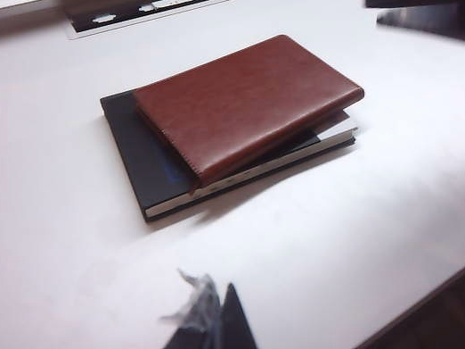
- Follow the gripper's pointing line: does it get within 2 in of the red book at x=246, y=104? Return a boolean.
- false
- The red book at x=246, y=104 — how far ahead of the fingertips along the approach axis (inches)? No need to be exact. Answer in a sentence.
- The axial distance from the jaws to the red book at x=246, y=104 is 13 in.
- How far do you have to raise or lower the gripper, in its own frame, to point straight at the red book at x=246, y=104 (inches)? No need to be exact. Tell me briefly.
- You'd move 4 in down.
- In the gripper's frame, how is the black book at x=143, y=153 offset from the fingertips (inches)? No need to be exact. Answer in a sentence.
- You'd move 4 in to the left, 5 in down and 11 in forward.
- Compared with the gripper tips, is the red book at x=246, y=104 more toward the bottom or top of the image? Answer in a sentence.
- The red book at x=246, y=104 is closer to the top edge than the gripper tips.
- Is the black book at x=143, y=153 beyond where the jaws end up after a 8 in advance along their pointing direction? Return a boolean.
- true
